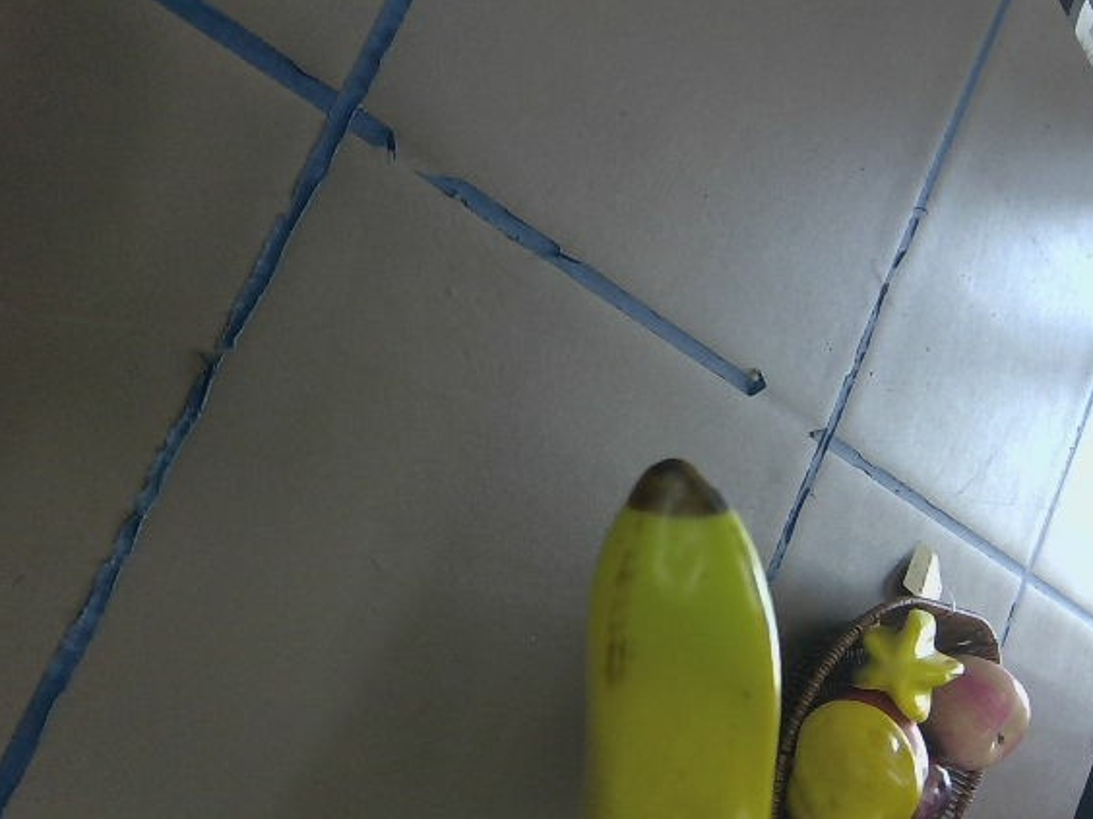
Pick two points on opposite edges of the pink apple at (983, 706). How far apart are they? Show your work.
Real size ~ 8.6 cm
Endpoints: (944, 762), (1008, 672)
Size in pixels = sqrt((1008 - 944)**2 + (762 - 672)**2) = 110 px
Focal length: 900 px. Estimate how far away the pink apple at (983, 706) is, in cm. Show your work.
Distance from the camera = focal length * real size / size in pixels = 900 * 8.6 / 110 = 70.4 cm
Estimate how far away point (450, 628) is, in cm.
43.1
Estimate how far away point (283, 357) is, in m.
0.355
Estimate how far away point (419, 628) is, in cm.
42.1
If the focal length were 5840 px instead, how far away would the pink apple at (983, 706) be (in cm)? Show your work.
Distance from the camera = focal length * real size / size in pixels = 5840 * 8.6 / 110 = 456.6 cm
